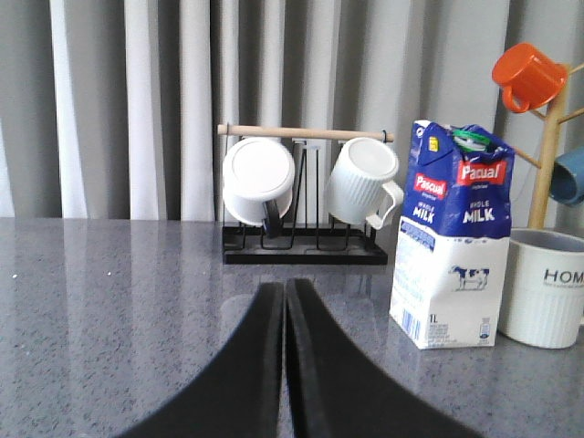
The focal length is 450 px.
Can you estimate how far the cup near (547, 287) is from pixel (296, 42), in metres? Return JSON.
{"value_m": 0.517}
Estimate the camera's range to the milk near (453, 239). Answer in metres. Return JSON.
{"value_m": 0.381}
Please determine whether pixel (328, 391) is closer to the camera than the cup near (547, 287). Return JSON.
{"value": true}
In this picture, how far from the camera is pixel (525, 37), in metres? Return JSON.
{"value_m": 0.789}
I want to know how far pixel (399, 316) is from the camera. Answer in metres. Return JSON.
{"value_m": 0.447}
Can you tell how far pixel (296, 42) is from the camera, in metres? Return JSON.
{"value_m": 0.731}
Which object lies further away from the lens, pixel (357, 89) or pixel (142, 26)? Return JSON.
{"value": "pixel (357, 89)"}
